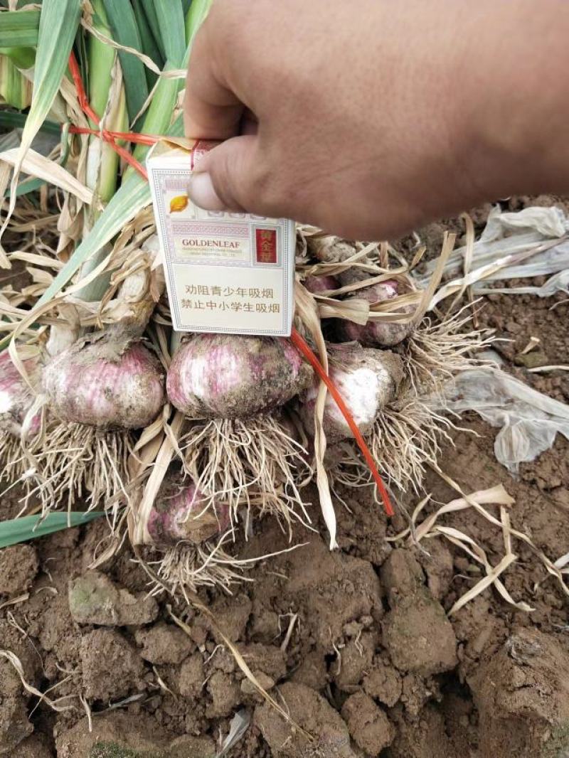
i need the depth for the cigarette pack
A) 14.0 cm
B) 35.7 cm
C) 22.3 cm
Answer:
B)
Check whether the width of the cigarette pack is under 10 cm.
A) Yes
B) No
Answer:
A)
